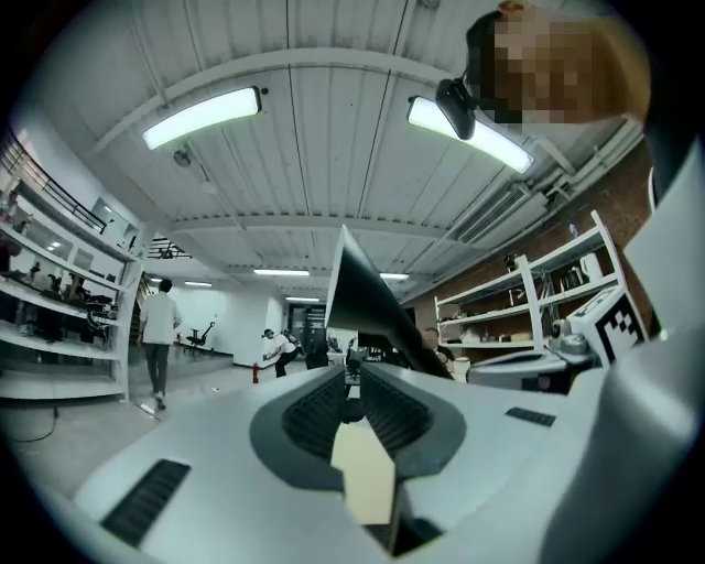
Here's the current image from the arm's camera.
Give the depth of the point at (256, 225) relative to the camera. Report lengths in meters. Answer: 2.314 meters
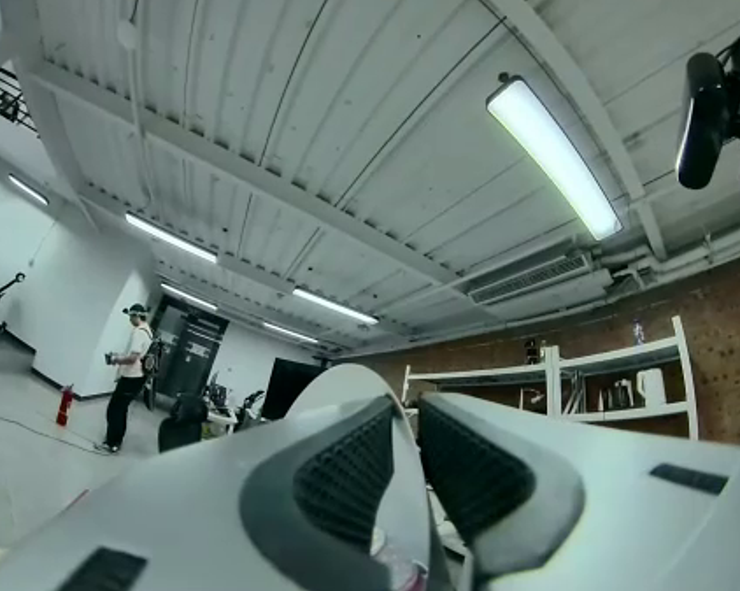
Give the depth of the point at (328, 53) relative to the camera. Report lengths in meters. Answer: 1.143 meters
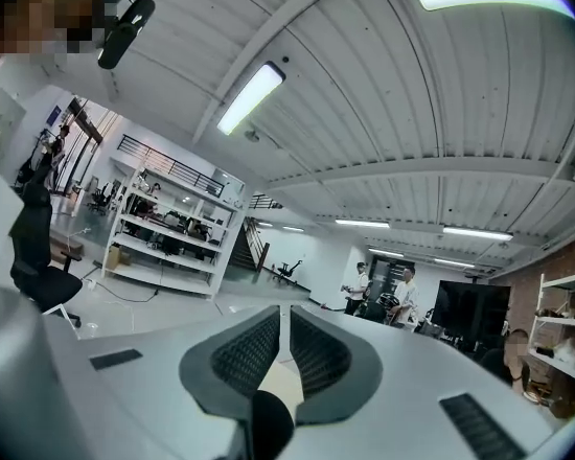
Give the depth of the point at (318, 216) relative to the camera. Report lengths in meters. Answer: 5.133 meters
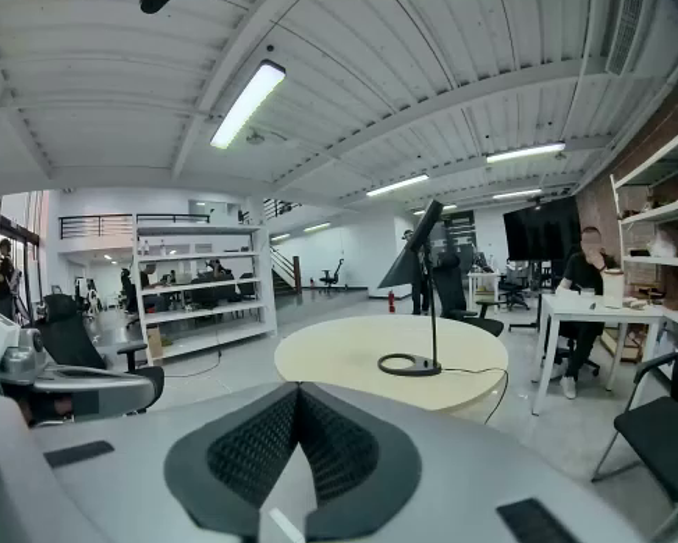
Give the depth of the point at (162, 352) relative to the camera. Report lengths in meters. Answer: 2.132 meters
